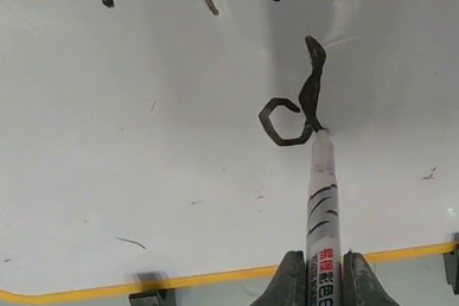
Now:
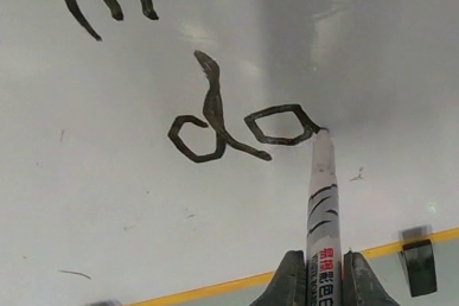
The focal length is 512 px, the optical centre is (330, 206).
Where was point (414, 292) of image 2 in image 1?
[458, 290]
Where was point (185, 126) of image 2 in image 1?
[278, 108]
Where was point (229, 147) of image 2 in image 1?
[315, 134]
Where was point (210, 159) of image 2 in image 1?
[294, 143]
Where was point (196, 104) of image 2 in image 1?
[294, 89]
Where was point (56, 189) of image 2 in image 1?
[135, 156]
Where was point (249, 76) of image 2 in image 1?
[353, 66]
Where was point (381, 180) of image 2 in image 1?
[450, 181]
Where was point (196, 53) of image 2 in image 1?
[307, 39]
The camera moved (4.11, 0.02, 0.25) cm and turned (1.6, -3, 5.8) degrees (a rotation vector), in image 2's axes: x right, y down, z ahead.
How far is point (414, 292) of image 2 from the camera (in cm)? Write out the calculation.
In image 1: (458, 290)
Lens distortion: small
With the camera's turn undone = (458, 290) rotated by (-1.6, 3, -5.8) degrees = (496, 291)
Disparity in x = 496 - 414 = 82 px
Pixels from centre = 496 - 330 = 166 px
Depth = (focal length * move right - pixels from centre * move ahead) / disparity = (512 * 4.11 - 166 * 0.25) / 82 = (2104.32 - 41.5) / 82 = 2062.82 / 82 = 25.2 cm
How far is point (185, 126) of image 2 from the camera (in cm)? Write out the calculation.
In image 1: (278, 108)
Lens distortion: small
With the camera's turn undone = (278, 108) rotated by (-1.6, 3, -5.8) degrees = (296, 127)
Disparity in x = 296 - 185 = 111 px
Pixels from centre = 296 - 330 = -34 px
Depth = (focal length * move right - pixels from centre * move ahead) / disparity = (512 * 4.11 - (-34) * 0.25) / 111 = (2104.32 - (-8.5)) / 111 = 2112.82 / 111 = 19.0 cm
